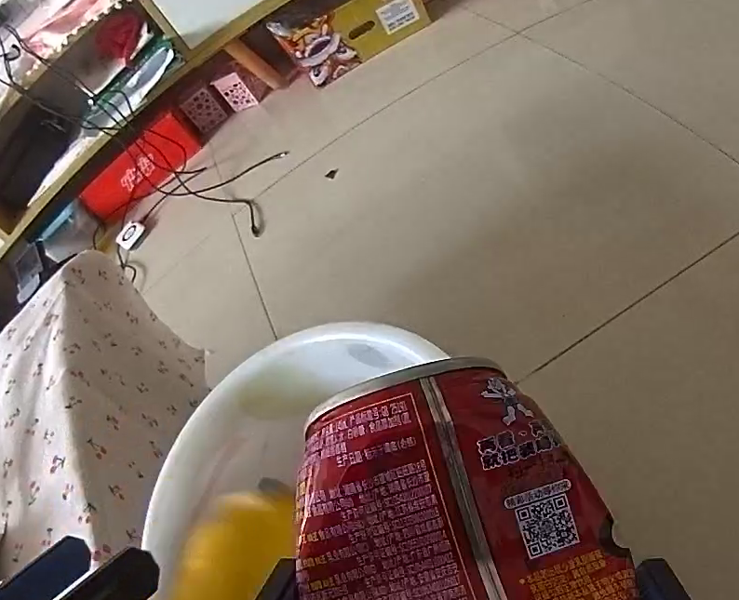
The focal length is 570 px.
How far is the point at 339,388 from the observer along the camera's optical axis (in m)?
0.28

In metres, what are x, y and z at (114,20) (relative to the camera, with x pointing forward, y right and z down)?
(1.011, -0.544, -0.597)

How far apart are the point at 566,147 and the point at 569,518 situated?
2.275ft

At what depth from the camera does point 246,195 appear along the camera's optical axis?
0.99 m

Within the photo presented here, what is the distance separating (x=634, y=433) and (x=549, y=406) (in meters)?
0.09

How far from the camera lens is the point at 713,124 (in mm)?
624

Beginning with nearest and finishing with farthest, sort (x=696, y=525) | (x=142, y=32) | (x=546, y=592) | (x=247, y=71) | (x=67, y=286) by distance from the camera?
1. (x=546, y=592)
2. (x=696, y=525)
3. (x=67, y=286)
4. (x=142, y=32)
5. (x=247, y=71)

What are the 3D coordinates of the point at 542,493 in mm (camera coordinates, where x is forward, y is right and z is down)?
(95, 31, 34)

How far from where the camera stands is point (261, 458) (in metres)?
0.30

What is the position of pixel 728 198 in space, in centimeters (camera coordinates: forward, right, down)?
(55.0, 39.1, -13.4)

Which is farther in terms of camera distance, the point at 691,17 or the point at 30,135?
the point at 30,135

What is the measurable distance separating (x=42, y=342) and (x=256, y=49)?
2.989ft

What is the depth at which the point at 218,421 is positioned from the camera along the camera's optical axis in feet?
0.90

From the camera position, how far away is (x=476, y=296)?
0.63m

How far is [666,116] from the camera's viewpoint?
66.3cm

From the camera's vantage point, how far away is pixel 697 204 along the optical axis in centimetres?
56.4

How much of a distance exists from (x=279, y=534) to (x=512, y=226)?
557 mm

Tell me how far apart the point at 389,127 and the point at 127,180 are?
2.063ft

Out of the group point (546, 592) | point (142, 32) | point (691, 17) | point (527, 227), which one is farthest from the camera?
point (142, 32)

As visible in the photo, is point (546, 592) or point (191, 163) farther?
point (191, 163)

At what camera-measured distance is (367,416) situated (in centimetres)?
10.7

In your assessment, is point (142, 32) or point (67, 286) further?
point (142, 32)

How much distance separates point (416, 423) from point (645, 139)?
0.69m
